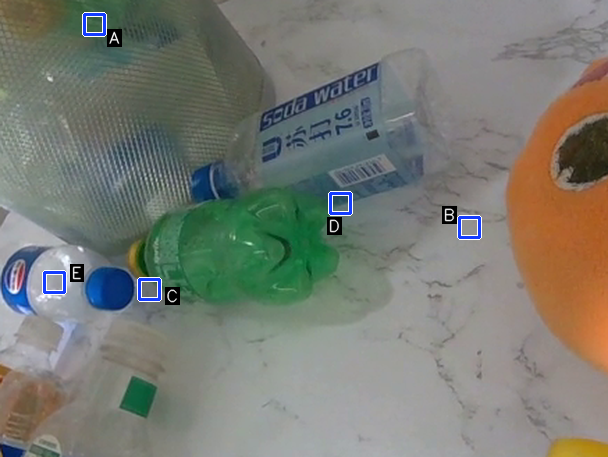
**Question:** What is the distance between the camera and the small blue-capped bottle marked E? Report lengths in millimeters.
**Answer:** The camera is 382 millimetres from the small blue-capped bottle marked E.

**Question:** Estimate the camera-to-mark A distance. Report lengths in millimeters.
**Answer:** 291 millimetres, roughly.

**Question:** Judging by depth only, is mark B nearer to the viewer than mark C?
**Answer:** yep

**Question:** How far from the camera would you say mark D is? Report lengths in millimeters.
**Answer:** The camera is 324 millimetres from mark D.

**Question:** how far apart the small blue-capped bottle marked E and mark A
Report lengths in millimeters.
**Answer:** Estimated: 186 millimetres.

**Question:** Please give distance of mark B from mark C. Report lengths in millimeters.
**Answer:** About 232 millimetres.

